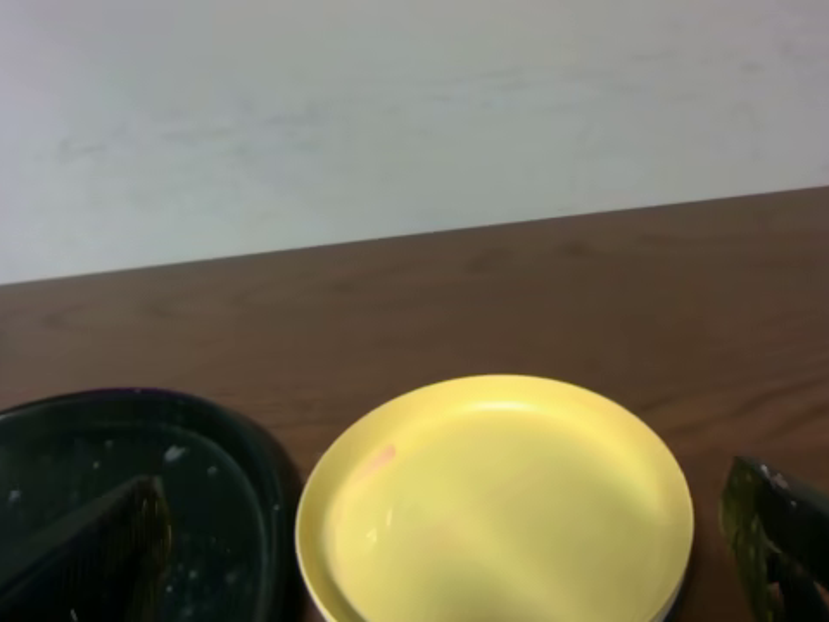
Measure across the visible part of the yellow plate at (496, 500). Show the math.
Real size: about 18.5 cm
Edges: (303, 499), (689, 499)
Size in pixels = 689 - 303 = 386 px
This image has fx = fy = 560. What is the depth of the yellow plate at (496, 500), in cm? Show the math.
Distance = focal length * real size / size in pixels = 560 * 18.5 / 386 = 26.8 cm
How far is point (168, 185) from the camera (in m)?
0.601
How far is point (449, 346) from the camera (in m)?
0.432
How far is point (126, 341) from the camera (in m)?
0.508
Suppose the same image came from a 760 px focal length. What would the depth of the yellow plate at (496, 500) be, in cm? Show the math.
Distance = focal length * real size / size in pixels = 760 * 18.5 / 386 = 36.4 cm
